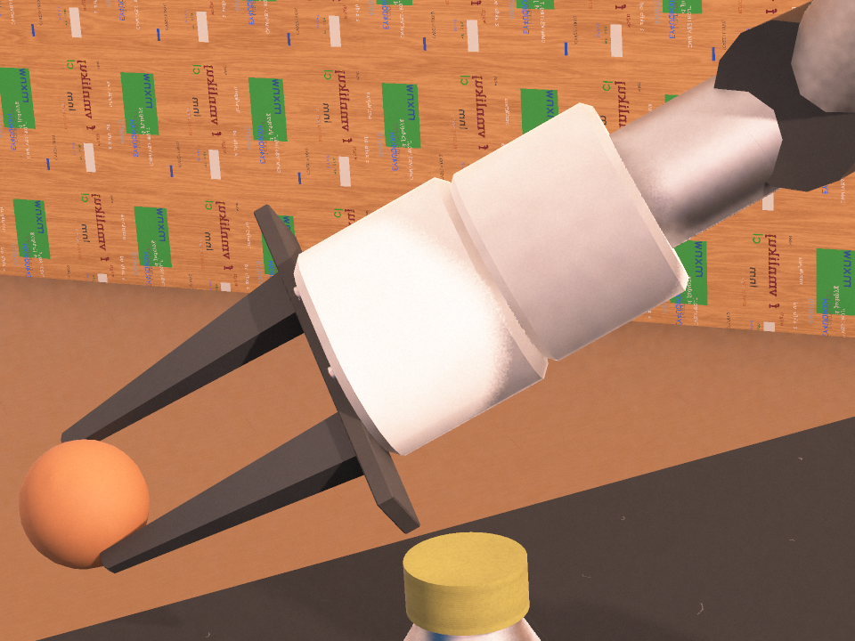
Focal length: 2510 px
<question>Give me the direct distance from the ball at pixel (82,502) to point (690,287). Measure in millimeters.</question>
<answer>2637</answer>
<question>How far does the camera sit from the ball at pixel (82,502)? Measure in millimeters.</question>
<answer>809</answer>
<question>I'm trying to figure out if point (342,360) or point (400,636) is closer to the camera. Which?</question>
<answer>point (342,360)</answer>
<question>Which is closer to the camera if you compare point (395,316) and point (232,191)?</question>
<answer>point (395,316)</answer>
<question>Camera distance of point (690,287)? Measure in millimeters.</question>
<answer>3403</answer>
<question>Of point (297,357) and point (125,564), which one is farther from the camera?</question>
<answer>point (297,357)</answer>
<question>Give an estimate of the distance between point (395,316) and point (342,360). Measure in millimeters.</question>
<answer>22</answer>
